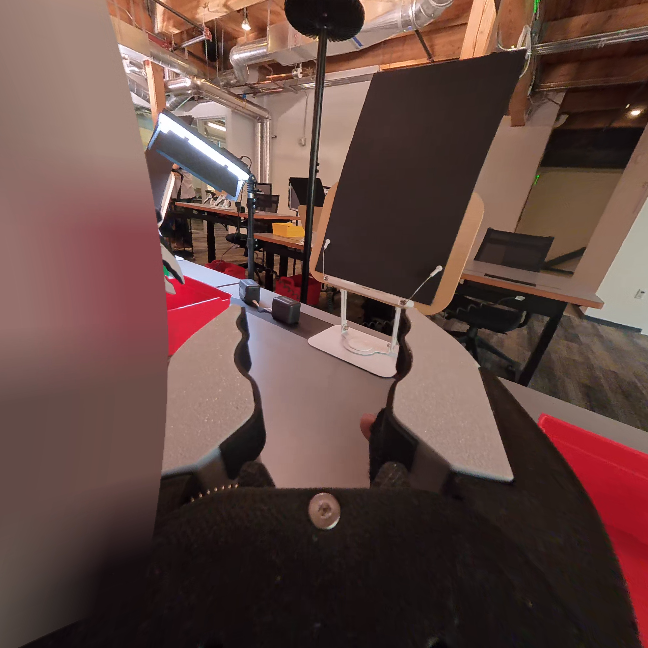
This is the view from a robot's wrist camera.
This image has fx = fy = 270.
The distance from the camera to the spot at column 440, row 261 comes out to 50 cm.
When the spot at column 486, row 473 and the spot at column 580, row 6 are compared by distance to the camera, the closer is the spot at column 486, row 473.
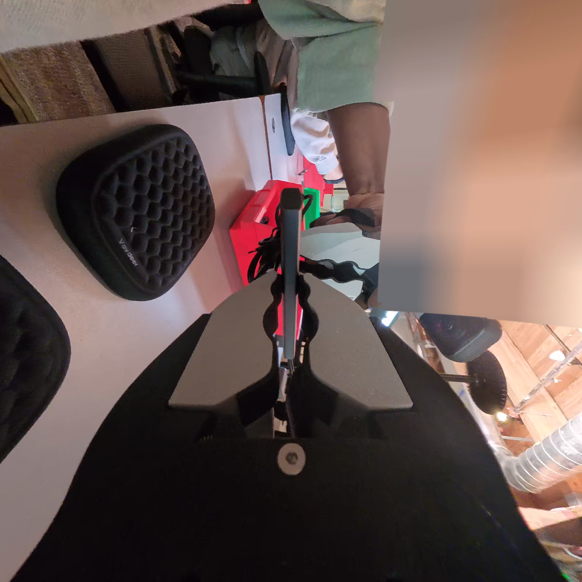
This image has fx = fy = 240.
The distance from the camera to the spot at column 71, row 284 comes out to 17 cm.
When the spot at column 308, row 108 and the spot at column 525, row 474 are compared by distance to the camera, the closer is the spot at column 308, row 108.
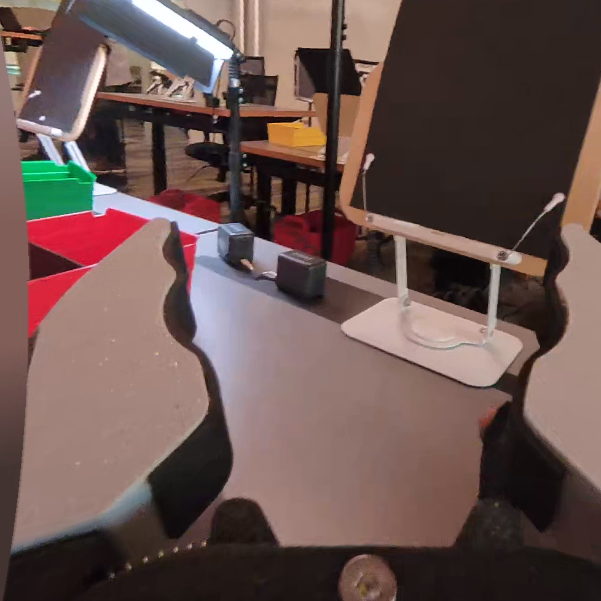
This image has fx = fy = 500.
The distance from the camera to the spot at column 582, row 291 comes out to 9 cm.
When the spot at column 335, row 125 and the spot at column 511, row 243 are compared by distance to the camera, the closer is the spot at column 511, row 243.
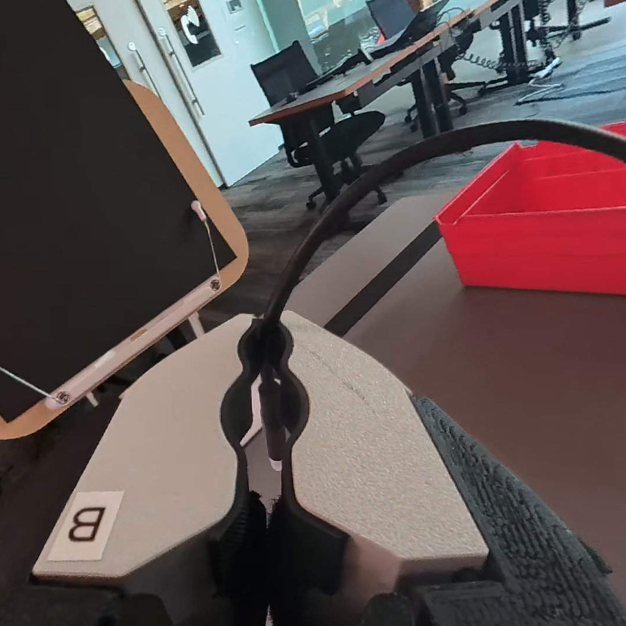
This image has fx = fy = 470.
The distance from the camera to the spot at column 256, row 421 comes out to 53 cm.
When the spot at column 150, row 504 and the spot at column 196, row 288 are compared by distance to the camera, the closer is the spot at column 150, row 504.
